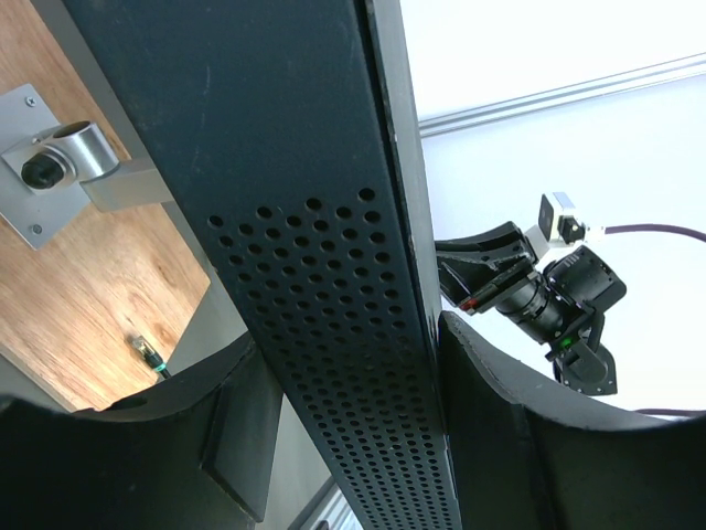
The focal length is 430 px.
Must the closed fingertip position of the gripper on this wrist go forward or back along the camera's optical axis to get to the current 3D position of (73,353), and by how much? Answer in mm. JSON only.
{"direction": "forward", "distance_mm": 200}

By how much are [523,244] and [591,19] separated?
637 millimetres

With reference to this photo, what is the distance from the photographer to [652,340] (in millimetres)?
859

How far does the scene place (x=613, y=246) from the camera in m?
0.88

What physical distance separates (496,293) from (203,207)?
420 millimetres

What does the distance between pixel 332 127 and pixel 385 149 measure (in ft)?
0.03

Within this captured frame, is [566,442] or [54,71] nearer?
[566,442]

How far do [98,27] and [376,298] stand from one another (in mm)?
69

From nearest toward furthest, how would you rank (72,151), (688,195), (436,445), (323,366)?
(323,366)
(436,445)
(72,151)
(688,195)

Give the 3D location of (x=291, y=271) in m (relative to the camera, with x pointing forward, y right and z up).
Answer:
(0.094, -0.015, -0.001)

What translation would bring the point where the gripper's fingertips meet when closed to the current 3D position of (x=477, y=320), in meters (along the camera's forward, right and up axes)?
(0.750, 0.246, -0.096)

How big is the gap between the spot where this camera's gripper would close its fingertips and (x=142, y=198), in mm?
260

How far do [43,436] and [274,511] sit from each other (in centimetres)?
68.8

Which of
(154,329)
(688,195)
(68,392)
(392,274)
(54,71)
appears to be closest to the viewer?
(392,274)

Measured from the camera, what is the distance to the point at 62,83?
379mm

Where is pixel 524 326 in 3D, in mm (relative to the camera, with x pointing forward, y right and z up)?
(507, 196, -71)

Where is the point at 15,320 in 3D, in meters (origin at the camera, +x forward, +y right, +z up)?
(0.311, -0.250, -0.040)

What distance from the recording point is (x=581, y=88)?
2.927 feet

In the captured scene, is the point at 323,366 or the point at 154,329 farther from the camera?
the point at 154,329

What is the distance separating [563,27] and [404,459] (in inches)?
37.03

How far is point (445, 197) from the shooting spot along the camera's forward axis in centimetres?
95.3

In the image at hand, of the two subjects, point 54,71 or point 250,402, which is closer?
point 250,402

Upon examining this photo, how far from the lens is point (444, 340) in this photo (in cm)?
12.8

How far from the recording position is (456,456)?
116 millimetres

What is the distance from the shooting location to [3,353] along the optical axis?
30.4 centimetres

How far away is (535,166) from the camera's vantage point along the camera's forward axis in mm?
916

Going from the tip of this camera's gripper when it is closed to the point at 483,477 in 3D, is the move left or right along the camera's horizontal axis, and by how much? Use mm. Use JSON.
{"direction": "right", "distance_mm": 24}
